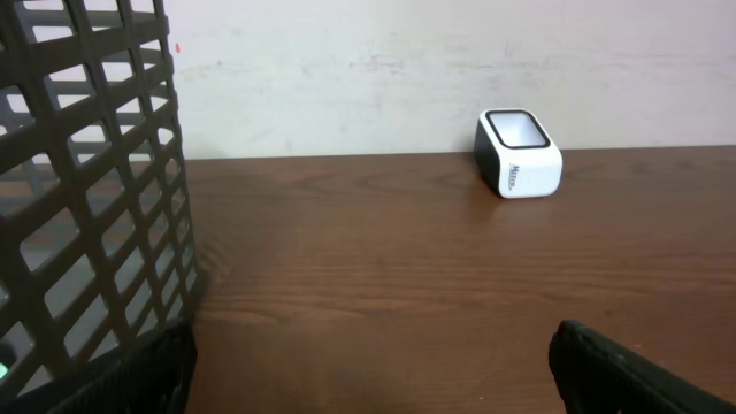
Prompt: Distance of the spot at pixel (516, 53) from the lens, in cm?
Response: Roughly 56.7 cm.

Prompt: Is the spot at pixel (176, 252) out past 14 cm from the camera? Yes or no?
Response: yes

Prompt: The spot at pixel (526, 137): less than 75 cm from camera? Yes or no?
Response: yes

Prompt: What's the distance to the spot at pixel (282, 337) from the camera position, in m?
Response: 0.306 m or so.

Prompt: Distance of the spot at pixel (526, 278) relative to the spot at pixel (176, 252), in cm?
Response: It's about 31.5 cm.

